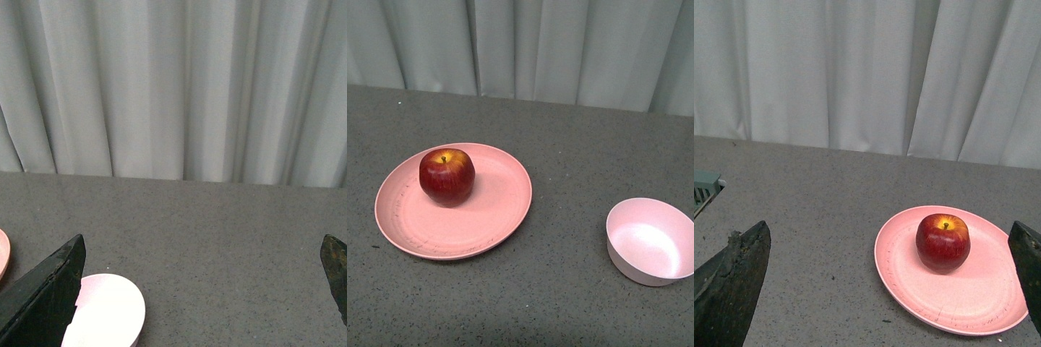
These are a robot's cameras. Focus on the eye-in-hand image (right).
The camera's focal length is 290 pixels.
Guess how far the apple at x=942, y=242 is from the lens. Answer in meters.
It's 0.391 m away.
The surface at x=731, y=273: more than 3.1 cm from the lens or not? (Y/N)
Y
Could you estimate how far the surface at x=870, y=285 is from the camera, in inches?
It's 15.9 in away.
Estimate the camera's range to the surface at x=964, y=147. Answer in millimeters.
That's 724 mm.
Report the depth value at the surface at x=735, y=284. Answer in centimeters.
About 7.4 cm.
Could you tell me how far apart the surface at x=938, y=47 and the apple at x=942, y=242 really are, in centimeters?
Approximately 41.1 cm.
